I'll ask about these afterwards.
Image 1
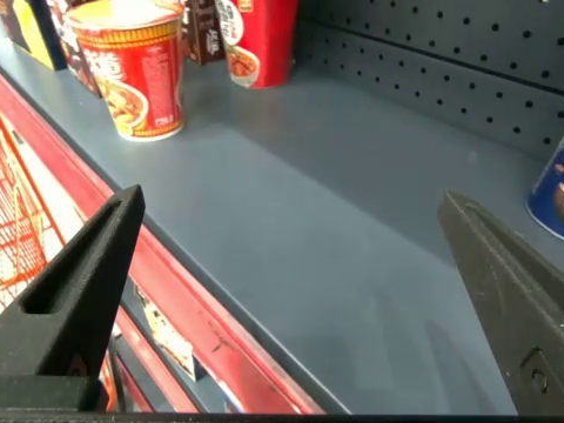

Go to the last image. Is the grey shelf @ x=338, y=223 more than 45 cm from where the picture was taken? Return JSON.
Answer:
{"estimate": false}
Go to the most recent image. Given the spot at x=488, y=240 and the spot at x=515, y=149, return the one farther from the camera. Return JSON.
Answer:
{"estimate": "spot at x=515, y=149"}
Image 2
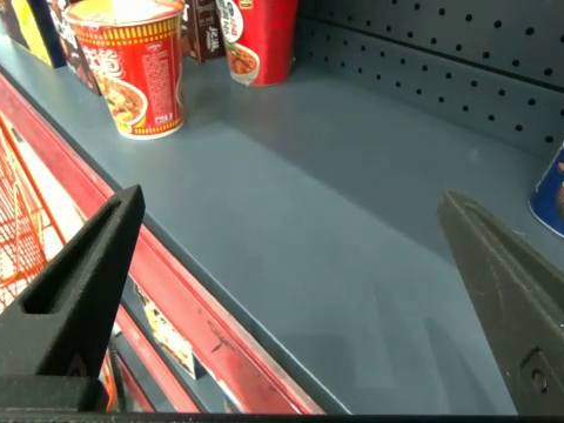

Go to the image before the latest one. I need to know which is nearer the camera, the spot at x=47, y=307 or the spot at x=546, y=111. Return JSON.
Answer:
{"estimate": "spot at x=47, y=307"}
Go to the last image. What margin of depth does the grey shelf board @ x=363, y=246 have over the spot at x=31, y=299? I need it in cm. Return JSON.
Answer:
{"estimate_cm": 21.2}
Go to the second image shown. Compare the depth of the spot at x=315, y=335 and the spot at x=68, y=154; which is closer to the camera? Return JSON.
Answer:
{"estimate": "spot at x=315, y=335"}
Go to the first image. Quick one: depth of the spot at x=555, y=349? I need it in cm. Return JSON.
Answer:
{"estimate_cm": 7.7}
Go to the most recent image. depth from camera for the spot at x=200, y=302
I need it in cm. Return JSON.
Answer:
{"estimate_cm": 26.0}
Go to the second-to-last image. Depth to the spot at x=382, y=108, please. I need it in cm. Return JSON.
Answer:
{"estimate_cm": 42.0}
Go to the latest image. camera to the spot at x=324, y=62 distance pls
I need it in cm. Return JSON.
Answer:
{"estimate_cm": 48.0}
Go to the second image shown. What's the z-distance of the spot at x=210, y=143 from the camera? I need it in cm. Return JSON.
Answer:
{"estimate_cm": 38.5}
